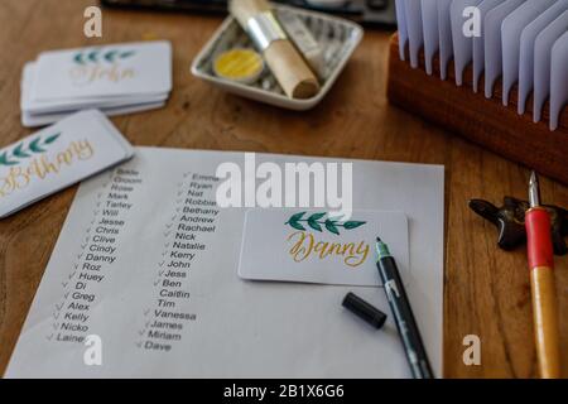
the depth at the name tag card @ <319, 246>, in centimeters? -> Approximately 57.5 centimeters.
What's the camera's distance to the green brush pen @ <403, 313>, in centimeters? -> Depth: 53.3 centimeters.
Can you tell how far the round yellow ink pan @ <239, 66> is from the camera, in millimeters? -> I'd estimate 668 millimeters.
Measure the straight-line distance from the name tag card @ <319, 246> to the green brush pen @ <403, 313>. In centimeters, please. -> approx 6.8 centimeters
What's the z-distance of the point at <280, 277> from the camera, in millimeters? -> It's roughly 562 millimeters from the lens.
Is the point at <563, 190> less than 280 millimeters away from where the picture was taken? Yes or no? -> no
